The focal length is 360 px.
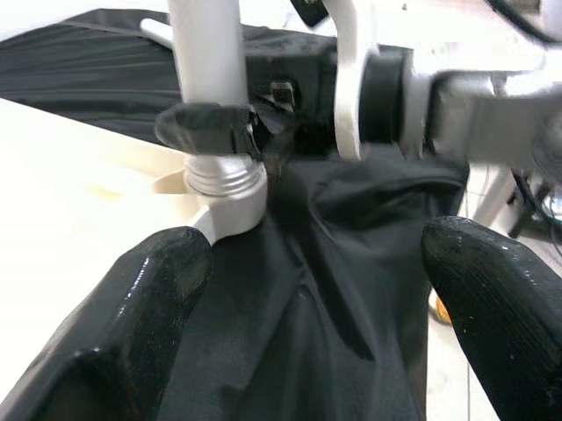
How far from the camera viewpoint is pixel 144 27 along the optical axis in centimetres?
48.2

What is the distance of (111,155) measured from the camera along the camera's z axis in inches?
9.94

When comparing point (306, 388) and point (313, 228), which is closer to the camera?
point (306, 388)

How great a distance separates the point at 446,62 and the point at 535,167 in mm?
61

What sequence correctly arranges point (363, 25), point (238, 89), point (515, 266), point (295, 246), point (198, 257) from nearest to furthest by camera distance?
point (515, 266), point (198, 257), point (363, 25), point (238, 89), point (295, 246)

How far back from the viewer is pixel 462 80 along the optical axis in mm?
149

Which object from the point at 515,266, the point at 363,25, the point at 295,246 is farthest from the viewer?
the point at 295,246

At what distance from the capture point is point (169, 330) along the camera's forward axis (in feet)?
0.241

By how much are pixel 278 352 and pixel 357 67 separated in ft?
0.439

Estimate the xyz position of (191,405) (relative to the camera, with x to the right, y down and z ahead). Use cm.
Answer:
(-3.8, 8.4, 15.1)

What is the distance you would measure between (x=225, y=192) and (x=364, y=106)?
0.090 metres

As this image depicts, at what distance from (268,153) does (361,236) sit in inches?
3.43

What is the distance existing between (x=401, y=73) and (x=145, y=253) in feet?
0.438

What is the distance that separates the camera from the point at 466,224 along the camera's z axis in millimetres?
85

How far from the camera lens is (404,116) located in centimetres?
15.9

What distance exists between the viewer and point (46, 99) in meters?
0.352

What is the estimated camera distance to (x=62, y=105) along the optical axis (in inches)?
13.48

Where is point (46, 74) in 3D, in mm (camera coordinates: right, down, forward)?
(-266, -155, 394)

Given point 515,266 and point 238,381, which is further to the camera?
point 238,381

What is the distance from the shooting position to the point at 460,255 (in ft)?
0.264

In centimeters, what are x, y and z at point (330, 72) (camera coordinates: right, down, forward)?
(2.3, -6.4, 16.1)

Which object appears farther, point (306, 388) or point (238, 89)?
point (238, 89)

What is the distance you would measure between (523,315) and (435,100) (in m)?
0.117
